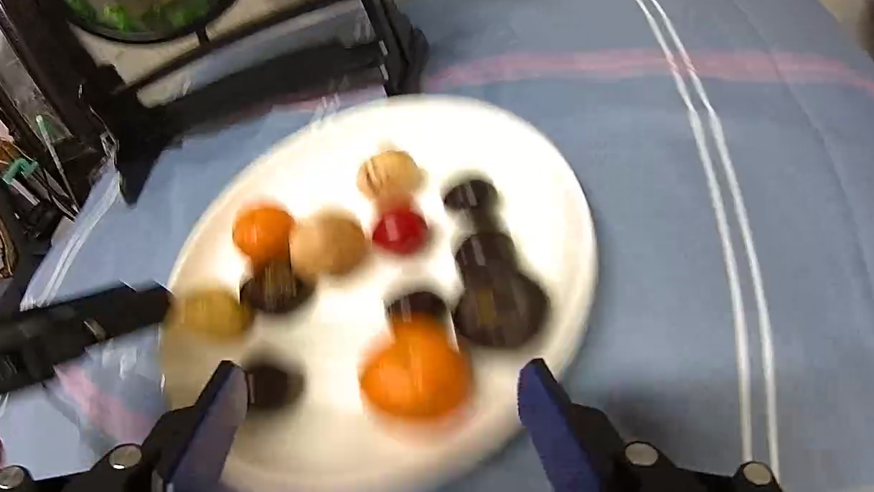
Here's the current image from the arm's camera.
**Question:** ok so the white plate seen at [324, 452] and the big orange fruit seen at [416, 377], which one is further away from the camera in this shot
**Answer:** The white plate.

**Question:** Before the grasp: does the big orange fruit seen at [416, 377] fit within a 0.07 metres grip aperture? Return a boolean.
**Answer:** True

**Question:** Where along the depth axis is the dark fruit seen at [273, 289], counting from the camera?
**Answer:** Roughly 0.244 metres.

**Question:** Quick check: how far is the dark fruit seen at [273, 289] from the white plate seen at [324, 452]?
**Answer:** Roughly 0.096 metres.

